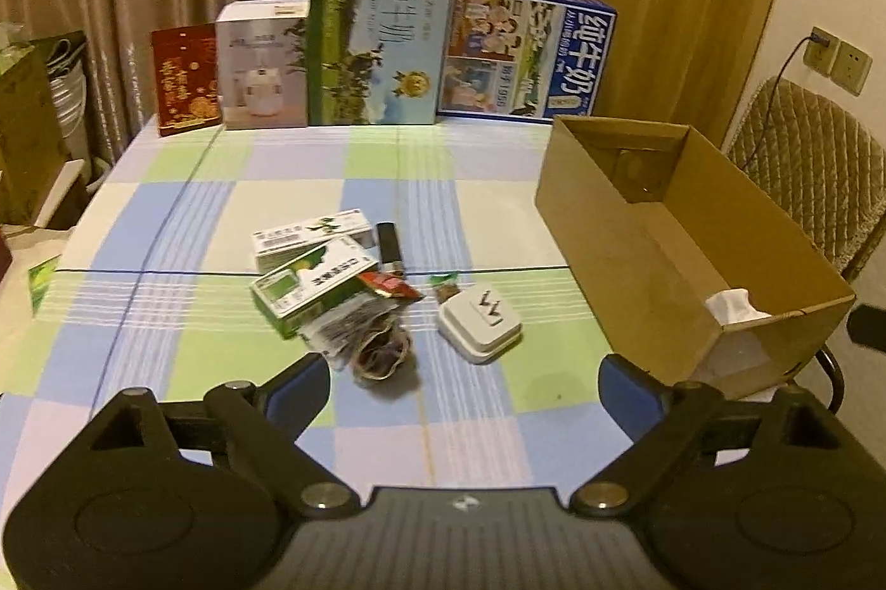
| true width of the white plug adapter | 61 millimetres |
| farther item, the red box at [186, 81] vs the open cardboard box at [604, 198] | The red box |
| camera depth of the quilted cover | 743 millimetres |
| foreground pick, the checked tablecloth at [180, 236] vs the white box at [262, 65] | The checked tablecloth |
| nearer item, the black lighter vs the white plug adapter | The white plug adapter |
